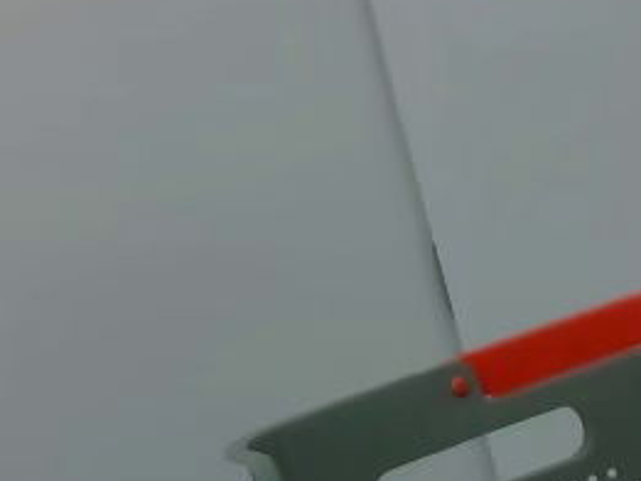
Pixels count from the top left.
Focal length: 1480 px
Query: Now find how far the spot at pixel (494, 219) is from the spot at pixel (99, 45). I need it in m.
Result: ~0.252 m
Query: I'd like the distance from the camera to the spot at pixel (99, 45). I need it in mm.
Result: ~875 mm
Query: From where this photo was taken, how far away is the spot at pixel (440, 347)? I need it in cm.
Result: ~94.8 cm
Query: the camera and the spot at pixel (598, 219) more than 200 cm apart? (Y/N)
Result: N
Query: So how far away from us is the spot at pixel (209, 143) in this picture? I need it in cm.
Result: ~89.7 cm
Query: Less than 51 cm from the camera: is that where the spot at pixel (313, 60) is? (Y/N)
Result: N
